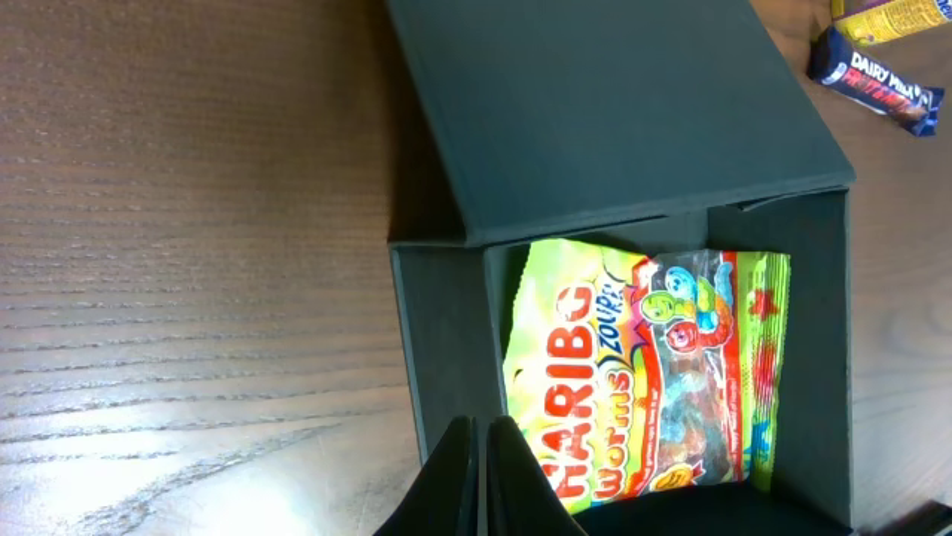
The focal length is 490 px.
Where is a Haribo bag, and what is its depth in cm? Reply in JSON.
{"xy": [643, 362], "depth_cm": 24.6}
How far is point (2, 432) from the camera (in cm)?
15.2
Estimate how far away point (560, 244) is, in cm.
22.6
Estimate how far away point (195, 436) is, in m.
0.18
